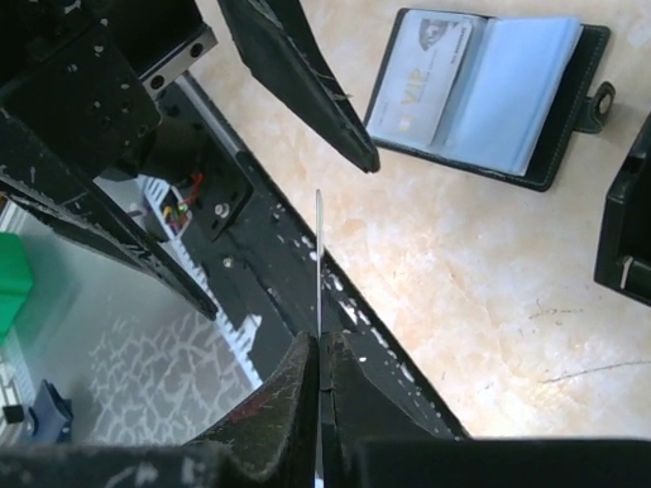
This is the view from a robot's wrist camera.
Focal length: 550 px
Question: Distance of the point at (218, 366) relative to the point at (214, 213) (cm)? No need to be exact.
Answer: 15 cm

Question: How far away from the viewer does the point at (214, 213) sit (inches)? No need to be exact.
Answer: 21 in

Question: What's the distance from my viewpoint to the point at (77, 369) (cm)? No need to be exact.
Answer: 67 cm

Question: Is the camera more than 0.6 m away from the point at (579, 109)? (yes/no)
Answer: No

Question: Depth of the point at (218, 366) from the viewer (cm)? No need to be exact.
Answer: 51 cm

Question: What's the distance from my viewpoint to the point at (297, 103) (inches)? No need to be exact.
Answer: 8 in

